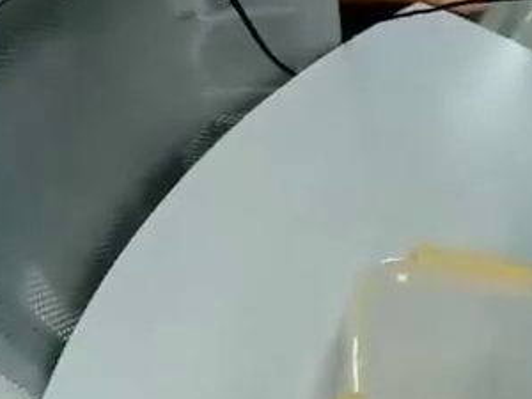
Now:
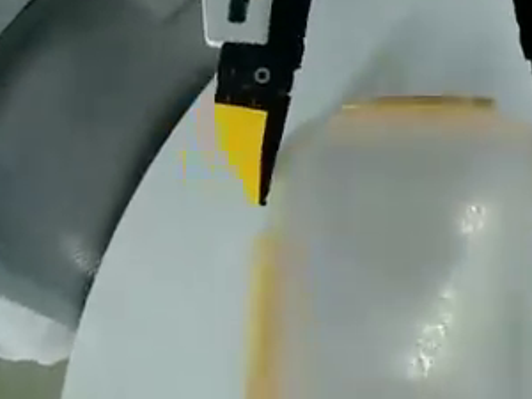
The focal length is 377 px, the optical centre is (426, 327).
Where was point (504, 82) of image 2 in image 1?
[511, 214]
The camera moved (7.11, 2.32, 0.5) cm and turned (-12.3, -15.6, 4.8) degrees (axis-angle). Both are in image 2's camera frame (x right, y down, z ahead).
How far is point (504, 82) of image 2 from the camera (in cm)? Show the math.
In image 1: (511, 214)
Lens distortion: too large to triangulate
Depth ~ 22.6 cm
